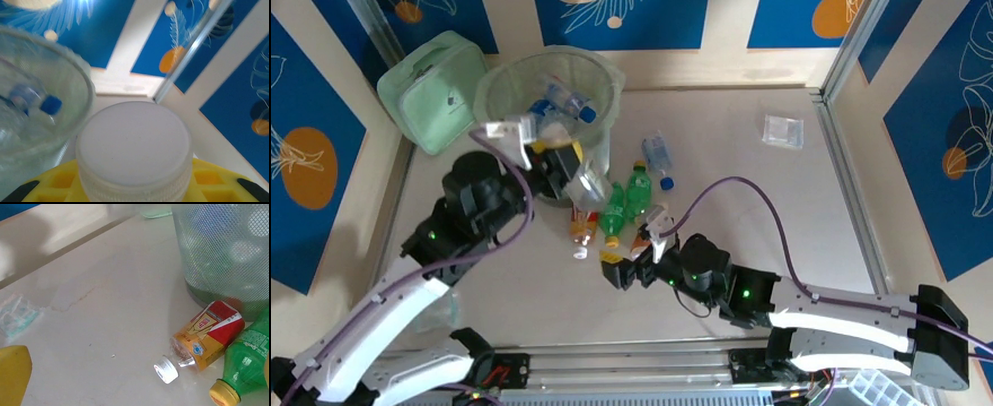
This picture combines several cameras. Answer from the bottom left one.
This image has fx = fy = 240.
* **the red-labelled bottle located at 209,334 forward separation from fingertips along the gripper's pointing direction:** 0.17 m.
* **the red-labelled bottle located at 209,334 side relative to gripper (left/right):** Right.
